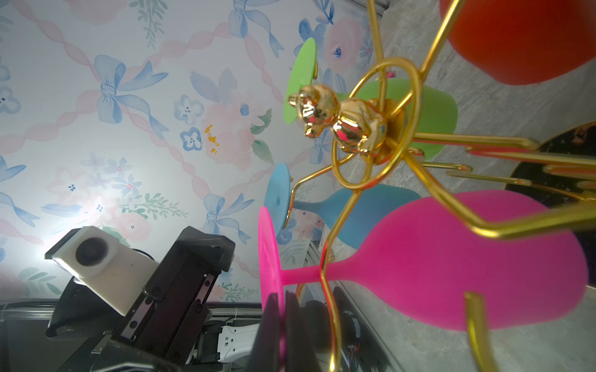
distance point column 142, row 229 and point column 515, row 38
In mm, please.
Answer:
763 millimetres
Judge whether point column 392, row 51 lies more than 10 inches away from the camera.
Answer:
Yes
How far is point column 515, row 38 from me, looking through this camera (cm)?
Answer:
14.3 centimetres
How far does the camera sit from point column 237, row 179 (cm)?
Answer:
64.2 centimetres
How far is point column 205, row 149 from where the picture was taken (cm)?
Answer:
59.5 centimetres
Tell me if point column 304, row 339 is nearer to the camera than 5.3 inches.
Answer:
Yes
